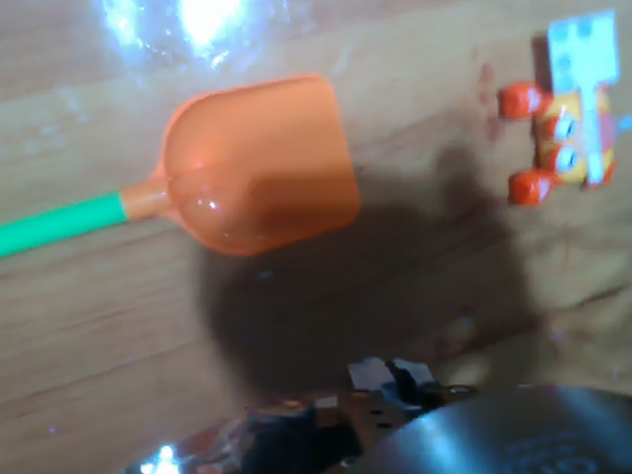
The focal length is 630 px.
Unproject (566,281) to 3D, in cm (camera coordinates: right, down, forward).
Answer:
(17.5, 3.1, 45.5)

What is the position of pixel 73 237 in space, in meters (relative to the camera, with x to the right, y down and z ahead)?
(-0.157, 0.000, 0.402)

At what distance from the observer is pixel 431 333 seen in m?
0.45

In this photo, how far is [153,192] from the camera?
370 millimetres

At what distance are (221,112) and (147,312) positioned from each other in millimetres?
145

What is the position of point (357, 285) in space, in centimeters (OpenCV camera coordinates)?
(2.8, 3.4, 43.5)

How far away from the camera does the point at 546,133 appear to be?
40.2 centimetres

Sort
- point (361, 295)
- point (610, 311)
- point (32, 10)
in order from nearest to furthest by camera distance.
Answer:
point (32, 10), point (361, 295), point (610, 311)

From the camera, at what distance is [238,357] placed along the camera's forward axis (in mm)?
436

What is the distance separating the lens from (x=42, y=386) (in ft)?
1.39

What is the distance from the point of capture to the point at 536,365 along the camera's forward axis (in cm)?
46.9

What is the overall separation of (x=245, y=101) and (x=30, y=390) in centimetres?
24.6

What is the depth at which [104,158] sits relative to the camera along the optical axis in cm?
39.3

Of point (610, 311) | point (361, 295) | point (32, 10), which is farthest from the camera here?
point (610, 311)

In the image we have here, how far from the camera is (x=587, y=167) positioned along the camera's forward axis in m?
0.40

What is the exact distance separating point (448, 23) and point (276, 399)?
0.28 metres

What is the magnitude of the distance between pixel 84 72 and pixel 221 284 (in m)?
0.16

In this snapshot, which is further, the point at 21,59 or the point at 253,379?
the point at 253,379

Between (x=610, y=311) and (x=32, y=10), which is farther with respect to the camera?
(x=610, y=311)

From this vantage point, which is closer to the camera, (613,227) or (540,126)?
(540,126)

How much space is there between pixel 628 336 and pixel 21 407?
0.43 meters

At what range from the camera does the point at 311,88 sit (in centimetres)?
36.4

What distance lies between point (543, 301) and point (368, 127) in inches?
6.95
